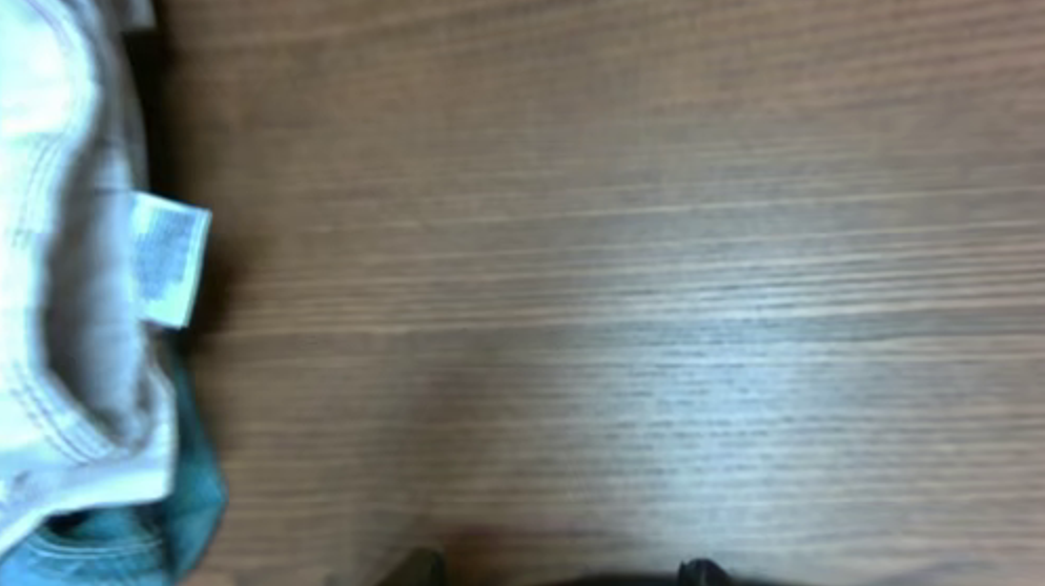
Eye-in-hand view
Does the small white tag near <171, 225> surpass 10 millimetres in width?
yes

